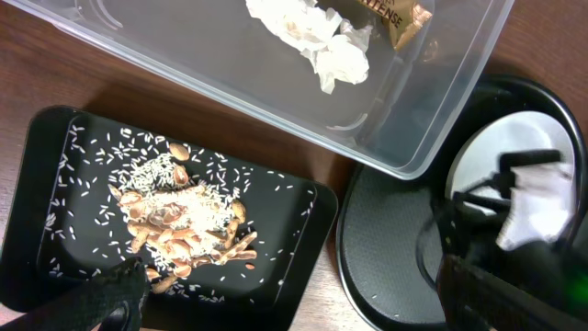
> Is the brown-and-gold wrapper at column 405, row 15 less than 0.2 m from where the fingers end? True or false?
false
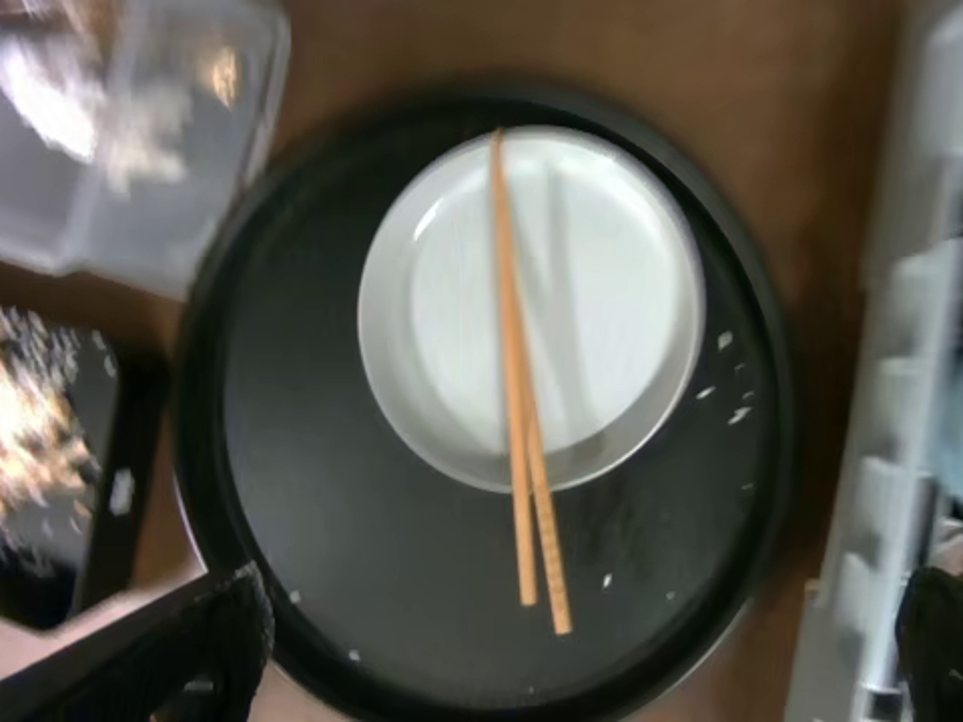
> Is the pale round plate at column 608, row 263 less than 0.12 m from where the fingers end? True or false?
false
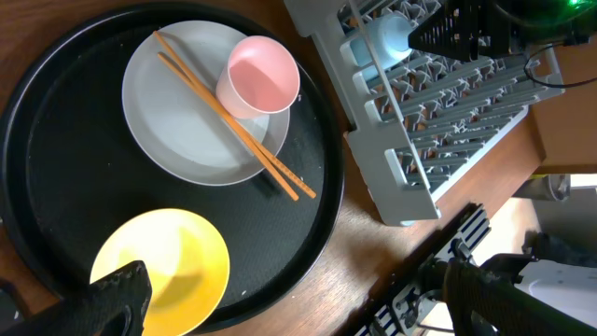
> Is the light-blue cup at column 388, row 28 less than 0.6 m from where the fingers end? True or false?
true
